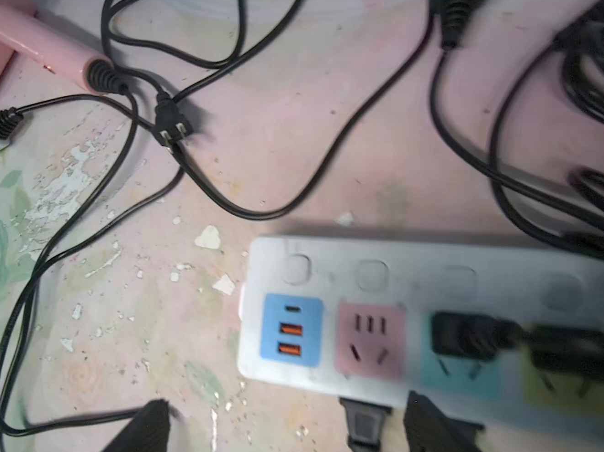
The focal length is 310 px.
From the current fingertip position, the loose black plug at <170, 123> is reached by moving 0.08 meters to the left, 0.05 meters up and 0.17 meters forward.
The white power strip at <310, 278> lies to the gripper's right.
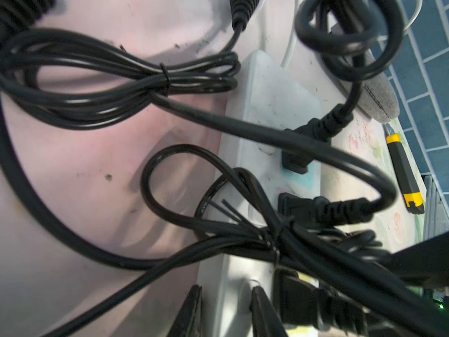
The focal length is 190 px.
The yellow-and-black knife at <402, 172> lies to the gripper's right.
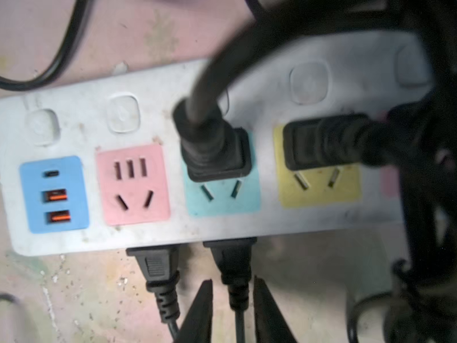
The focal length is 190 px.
The pink socket lies to the gripper's left.
